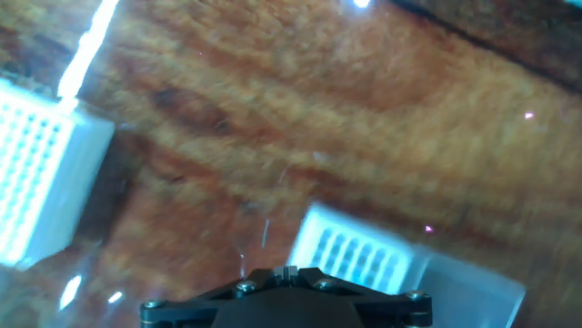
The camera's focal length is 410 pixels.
the spot at pixel column 493, row 289 z distance from camera (millimeters): 339
the spot at pixel column 34, row 73 range from camera (millimeters): 367
the spot at pixel column 481, row 296 depth (millimeters): 341
camera depth of the spot at pixel column 504, row 21 (millimeters): 354
